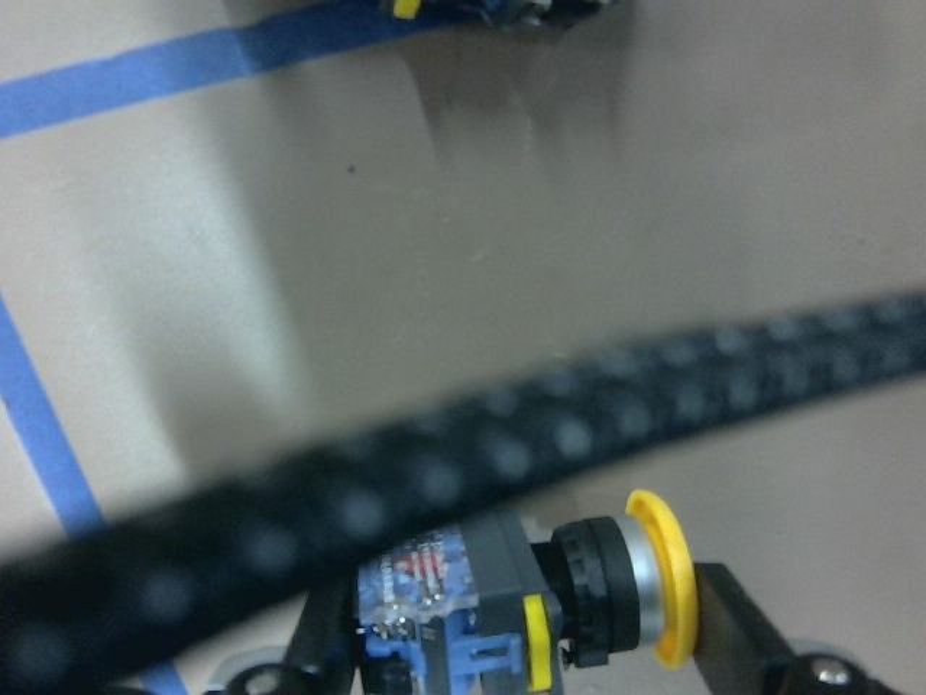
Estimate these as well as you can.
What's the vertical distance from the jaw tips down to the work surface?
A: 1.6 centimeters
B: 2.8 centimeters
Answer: A
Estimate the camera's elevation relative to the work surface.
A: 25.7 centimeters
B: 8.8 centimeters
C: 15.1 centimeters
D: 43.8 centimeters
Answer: C
